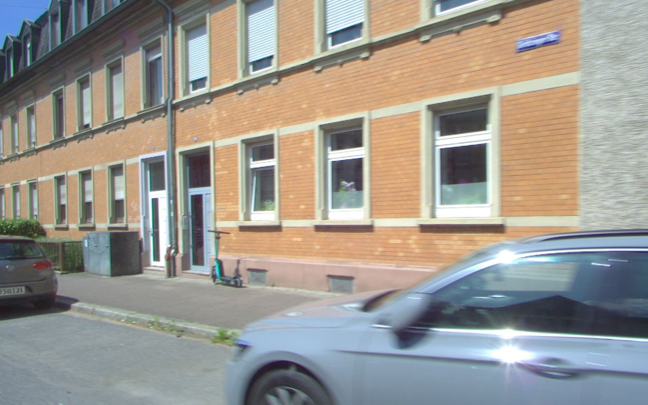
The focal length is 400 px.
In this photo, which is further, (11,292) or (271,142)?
(271,142)

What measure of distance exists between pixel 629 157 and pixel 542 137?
113 centimetres

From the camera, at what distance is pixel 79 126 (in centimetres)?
1599

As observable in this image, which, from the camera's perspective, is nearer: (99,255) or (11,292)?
(11,292)

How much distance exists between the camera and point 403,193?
7232 millimetres

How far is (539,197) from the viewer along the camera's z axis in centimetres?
581

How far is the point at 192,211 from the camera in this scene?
11.5 metres

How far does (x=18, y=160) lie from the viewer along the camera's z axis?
20597mm

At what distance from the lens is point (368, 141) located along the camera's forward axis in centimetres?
767

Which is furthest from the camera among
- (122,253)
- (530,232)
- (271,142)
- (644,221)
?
(122,253)

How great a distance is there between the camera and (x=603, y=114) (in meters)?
5.33

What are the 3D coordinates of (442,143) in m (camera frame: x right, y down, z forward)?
(2.07, -0.99, 6.99)

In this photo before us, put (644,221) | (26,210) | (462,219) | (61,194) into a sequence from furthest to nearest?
(26,210)
(61,194)
(462,219)
(644,221)

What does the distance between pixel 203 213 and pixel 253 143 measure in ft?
10.8

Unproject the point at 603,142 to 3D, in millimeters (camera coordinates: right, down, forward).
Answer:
(3825, -790, 5324)

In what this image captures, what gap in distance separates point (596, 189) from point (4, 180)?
2613 centimetres

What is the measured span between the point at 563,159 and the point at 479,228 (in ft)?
5.09

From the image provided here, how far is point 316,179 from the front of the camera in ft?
27.7

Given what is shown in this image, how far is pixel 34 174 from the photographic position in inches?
756

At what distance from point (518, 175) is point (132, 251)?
11.0 meters

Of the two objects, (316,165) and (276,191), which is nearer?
(316,165)

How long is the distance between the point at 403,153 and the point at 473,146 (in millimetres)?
1230

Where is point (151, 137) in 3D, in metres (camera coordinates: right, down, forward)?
(-5.16, -1.87, 12.63)
